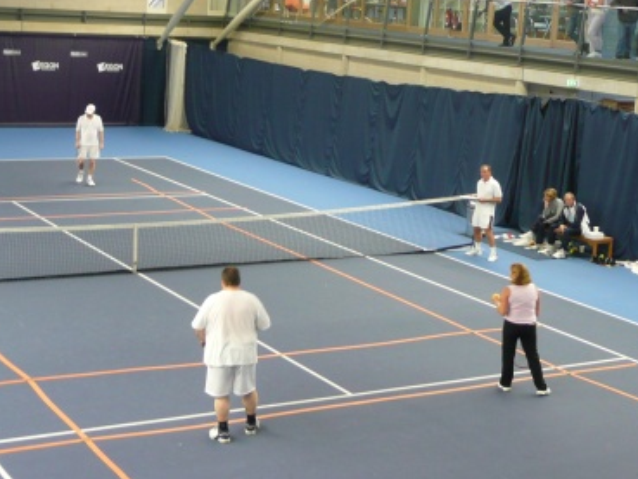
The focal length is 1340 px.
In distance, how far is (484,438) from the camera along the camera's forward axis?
587 inches

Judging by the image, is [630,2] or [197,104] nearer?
[630,2]

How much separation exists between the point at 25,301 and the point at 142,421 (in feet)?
19.9

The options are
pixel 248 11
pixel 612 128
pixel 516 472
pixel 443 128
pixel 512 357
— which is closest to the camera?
pixel 516 472

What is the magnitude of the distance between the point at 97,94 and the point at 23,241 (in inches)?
783

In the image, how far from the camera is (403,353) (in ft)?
60.3

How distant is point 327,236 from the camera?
27.1m

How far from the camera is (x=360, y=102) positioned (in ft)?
113

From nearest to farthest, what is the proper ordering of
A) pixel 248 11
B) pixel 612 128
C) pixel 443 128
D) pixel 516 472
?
pixel 516 472, pixel 612 128, pixel 443 128, pixel 248 11

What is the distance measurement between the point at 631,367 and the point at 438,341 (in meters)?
2.76

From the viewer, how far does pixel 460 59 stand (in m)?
32.4

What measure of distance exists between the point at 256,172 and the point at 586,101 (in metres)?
10.1

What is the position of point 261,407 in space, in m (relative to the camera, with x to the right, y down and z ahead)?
(-0.67, 1.97, 15.71)

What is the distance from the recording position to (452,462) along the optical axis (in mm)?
14077

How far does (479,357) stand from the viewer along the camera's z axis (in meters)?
18.4

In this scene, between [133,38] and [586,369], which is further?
[133,38]

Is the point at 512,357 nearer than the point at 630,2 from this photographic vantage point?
Yes

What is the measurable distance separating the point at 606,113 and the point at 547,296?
18.7 ft

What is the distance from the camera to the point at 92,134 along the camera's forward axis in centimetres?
3167

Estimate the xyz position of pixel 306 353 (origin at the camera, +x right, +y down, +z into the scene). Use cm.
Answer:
(-16, 155, 1816)

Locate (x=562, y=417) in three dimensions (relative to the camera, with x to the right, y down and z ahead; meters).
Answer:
(2.90, 2.12, 15.78)

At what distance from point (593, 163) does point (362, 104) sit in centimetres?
915

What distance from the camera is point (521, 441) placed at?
14827 mm
